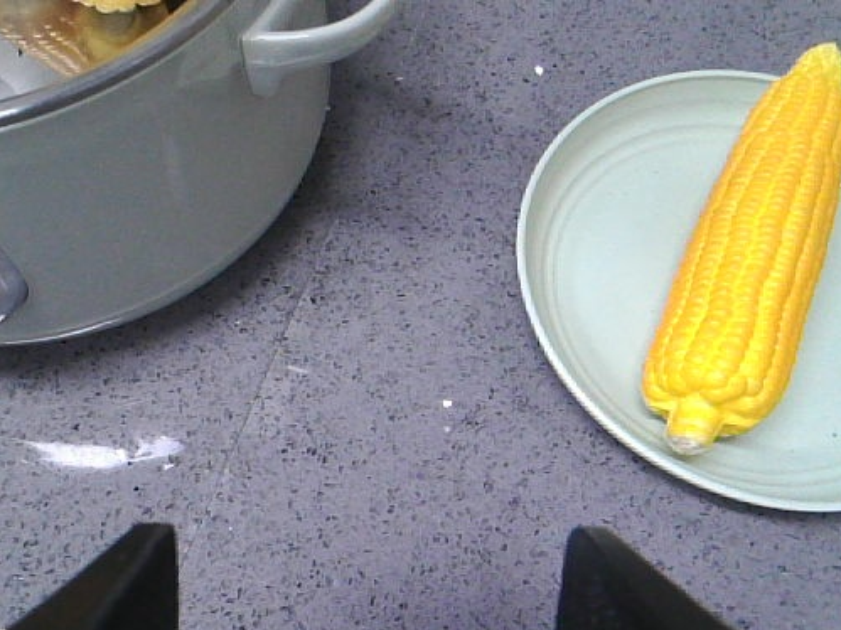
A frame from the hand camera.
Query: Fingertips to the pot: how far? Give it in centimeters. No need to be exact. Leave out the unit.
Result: 18
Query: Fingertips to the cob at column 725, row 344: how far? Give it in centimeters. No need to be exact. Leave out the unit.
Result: 22
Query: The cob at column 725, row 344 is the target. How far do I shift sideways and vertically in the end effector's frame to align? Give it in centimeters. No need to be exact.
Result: 12 right, then 2 down
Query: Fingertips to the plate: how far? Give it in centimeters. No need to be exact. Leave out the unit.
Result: 29
